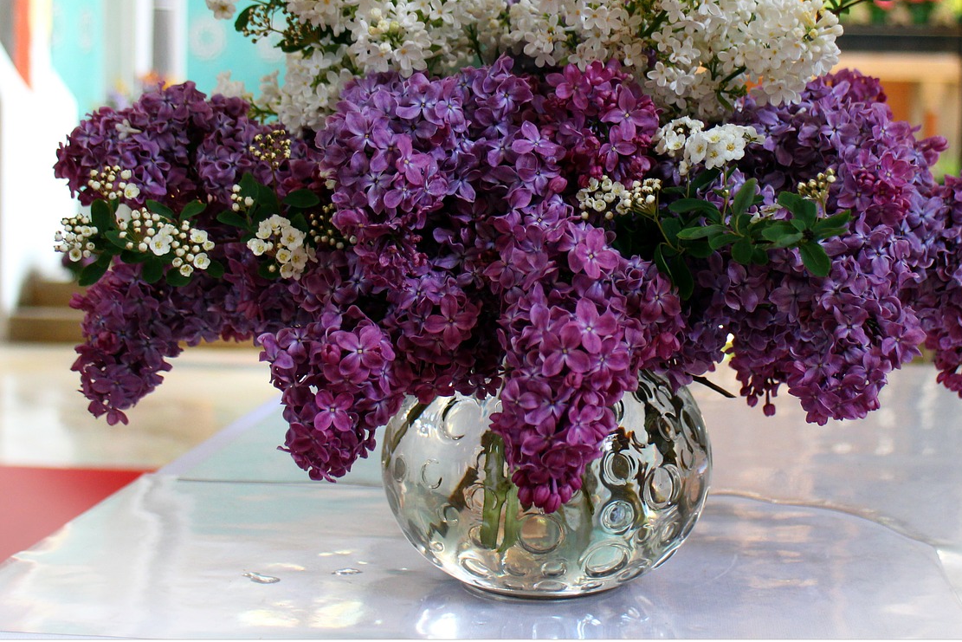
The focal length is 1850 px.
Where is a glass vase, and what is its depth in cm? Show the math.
Pixel: (539, 542)
Endpoints: (390, 500), (707, 491)
Span in pixels = sqrt((707 - 390)^2 + (500 - 491)^2) = 317 px
Real span ≈ 16.7 cm
Depth = focal length * real span / span in pixels = 1850 * 16.7 / 317 = 97.5 cm
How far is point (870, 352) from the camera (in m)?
0.905
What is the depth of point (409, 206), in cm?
87.9
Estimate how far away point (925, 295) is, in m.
0.993
